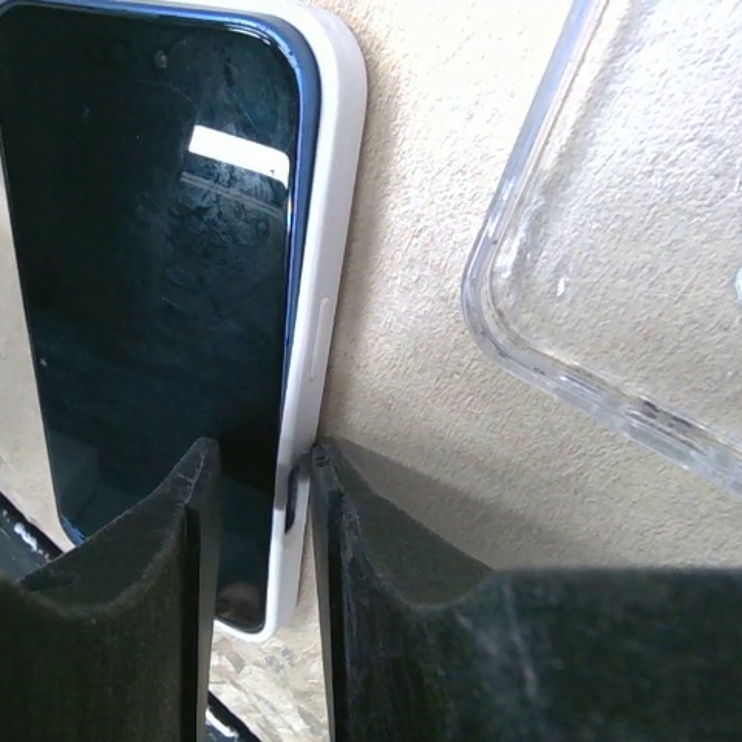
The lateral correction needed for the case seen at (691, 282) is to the right.
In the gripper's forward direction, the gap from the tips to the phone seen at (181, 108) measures 3.0 cm.
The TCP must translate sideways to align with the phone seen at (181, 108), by 1.5 cm to the left.
